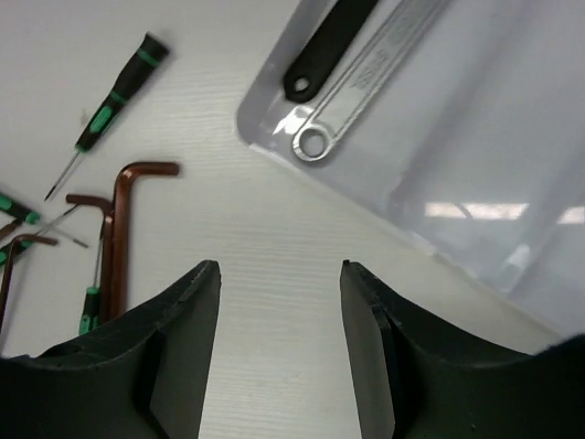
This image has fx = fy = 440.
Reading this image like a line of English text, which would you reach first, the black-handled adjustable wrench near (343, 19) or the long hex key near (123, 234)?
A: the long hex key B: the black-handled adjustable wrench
A
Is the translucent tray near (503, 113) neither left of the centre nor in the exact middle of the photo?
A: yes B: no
A
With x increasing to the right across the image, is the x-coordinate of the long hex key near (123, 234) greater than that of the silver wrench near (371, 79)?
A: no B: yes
A
